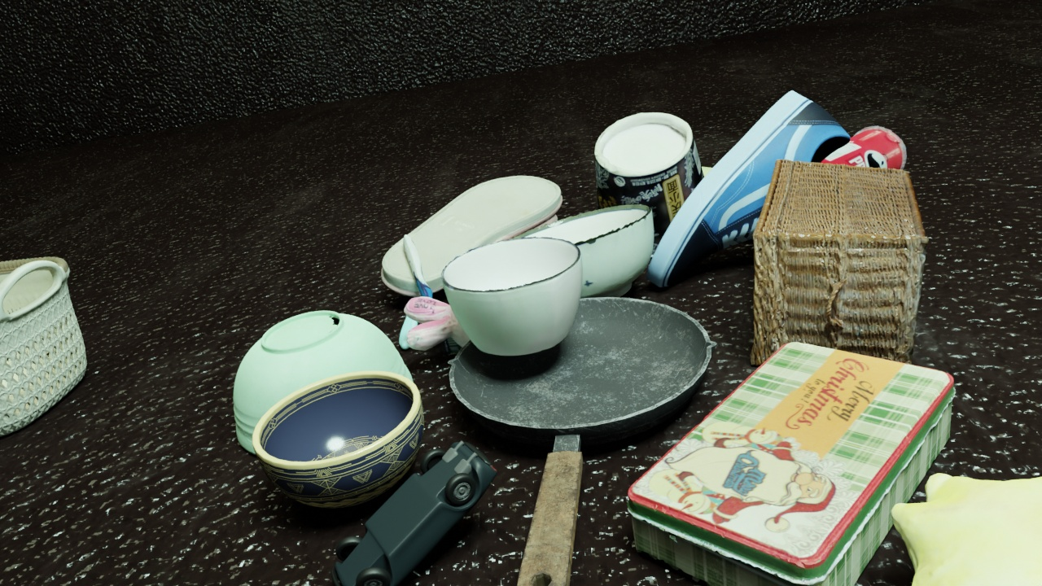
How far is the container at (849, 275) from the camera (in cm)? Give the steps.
Opposite edges: (839, 164), (839, 349)
Real size across the view ≈ 15.1 cm
Size in pixels = 349 - 164 = 185 px
Focal length ≈ 750 px
Depth = focal length × real size / size in pixels = 750 × 15.1 / 185 = 61.2 cm
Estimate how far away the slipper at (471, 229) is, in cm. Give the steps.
Opposite edges: (386, 286), (552, 181)
Real size across the view ≈ 22.9 cm
Size in pixels = √((552 - 386)² + (286 - 181)²) = 196 px
Depth = focal length × real size / size in pixels = 750 × 22.9 / 196 = 87.6 cm
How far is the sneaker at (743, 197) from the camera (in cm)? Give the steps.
Opposite edges: (651, 281), (823, 109)
Real size across the view ≈ 23.8 cm
Size in pixels = √((823 - 651)² + (281 - 109)²) = 243 px
Depth = focal length × real size / size in pixels = 750 × 23.8 / 243 = 73.5 cm
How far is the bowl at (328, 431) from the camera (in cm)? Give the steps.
Opposite edges: (252, 439), (422, 439)
Real size across the view ≈ 11.6 cm
Size in pixels = 422 - 252 = 170 px
Depth = focal length × real size / size in pixels = 750 × 11.6 / 170 = 51.2 cm
